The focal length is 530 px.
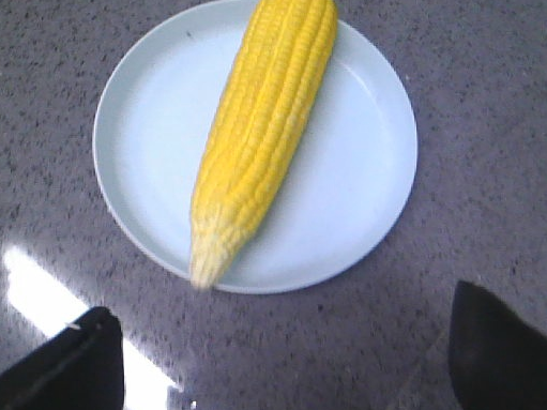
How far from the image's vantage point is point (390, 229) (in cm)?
31.3

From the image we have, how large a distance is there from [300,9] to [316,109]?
62mm

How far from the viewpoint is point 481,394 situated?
103mm

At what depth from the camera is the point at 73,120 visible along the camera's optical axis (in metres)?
0.32

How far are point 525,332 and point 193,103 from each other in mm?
261

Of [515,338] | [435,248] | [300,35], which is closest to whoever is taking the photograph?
[515,338]

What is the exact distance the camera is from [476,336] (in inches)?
4.08

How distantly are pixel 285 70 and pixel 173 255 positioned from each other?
0.12 meters

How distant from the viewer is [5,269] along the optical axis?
0.966ft

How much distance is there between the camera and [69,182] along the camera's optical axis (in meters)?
0.31

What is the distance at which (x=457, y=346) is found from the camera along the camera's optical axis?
0.374ft

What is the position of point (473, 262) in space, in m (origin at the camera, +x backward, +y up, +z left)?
(-0.311, -0.034, -0.118)

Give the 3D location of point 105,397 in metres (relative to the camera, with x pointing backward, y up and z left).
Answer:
(-0.106, -0.038, 0.033)

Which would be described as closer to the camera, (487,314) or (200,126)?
(487,314)

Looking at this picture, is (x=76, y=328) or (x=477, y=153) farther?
(x=477, y=153)

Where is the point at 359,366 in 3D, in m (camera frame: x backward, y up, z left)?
(-0.292, -0.089, -0.047)

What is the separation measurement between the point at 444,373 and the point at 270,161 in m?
0.15

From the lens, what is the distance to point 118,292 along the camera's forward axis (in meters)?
0.29

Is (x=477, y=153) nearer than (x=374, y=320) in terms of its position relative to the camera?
No

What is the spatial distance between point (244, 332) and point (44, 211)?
5.24 inches

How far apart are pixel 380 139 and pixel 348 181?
3.3 centimetres

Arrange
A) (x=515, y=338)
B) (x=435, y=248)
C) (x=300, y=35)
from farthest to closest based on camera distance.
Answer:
(x=435, y=248) > (x=300, y=35) > (x=515, y=338)

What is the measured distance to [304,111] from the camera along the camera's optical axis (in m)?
0.29
